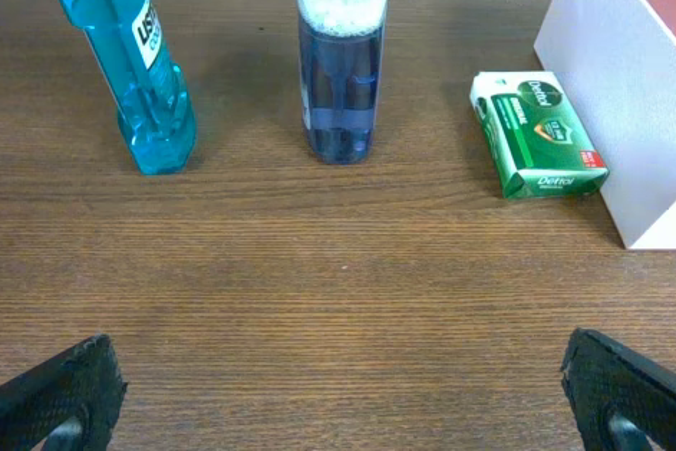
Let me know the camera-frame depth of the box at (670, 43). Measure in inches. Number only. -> 8.6
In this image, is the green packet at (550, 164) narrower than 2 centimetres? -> No
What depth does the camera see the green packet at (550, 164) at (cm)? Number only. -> 25.9
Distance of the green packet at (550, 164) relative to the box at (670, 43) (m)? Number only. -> 0.079
